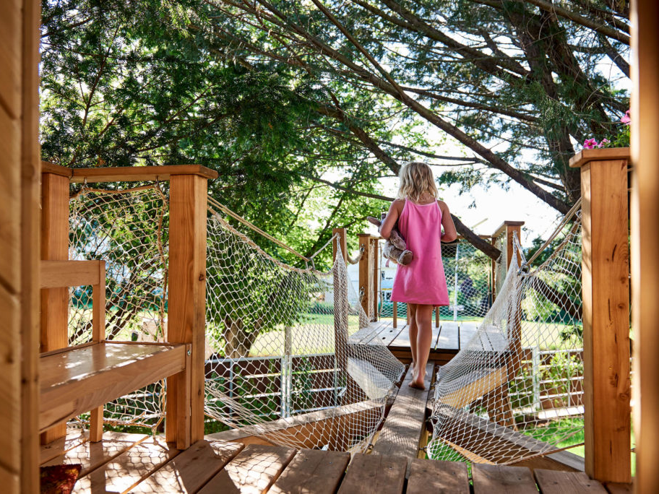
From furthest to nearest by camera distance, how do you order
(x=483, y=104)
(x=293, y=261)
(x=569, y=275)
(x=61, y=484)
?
(x=293, y=261)
(x=483, y=104)
(x=569, y=275)
(x=61, y=484)

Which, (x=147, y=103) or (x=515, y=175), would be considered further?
(x=515, y=175)

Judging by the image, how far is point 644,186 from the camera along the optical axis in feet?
1.77

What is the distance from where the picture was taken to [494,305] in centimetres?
301

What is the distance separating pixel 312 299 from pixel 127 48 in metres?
2.38

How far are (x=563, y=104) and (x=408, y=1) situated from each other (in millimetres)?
1429

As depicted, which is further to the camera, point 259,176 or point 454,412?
point 259,176

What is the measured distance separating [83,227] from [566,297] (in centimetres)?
359

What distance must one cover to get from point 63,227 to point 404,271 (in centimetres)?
167

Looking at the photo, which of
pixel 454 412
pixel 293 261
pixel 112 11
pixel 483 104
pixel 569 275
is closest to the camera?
pixel 454 412

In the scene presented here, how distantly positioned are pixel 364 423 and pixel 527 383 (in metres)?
3.11

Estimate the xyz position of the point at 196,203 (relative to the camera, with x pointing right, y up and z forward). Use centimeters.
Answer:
(-39, 13, 142)

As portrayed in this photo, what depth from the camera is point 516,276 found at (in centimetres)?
254

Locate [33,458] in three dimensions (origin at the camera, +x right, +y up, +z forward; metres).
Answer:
(-0.35, -0.25, 0.57)

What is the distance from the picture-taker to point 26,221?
57 centimetres

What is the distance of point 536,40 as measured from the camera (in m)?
3.56

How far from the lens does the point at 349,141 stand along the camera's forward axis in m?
5.13

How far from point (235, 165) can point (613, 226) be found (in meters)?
3.01

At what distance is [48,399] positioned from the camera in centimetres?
84

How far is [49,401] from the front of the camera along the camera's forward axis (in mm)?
840

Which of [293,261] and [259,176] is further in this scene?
[293,261]

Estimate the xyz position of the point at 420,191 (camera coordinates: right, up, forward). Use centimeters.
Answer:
(49, 30, 258)

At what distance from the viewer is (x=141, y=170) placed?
1474 mm
